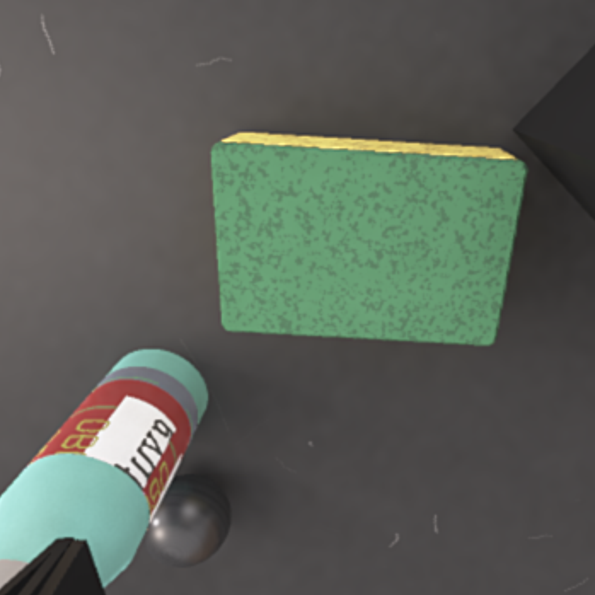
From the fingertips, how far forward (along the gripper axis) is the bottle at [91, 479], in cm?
6.6 cm

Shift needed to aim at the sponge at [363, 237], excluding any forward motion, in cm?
left: 0.3 cm and up: 2.2 cm

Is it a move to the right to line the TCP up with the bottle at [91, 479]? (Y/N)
N

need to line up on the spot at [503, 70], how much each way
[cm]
right: 4.3 cm and up: 7.0 cm

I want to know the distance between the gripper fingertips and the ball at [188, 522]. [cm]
16.7 cm

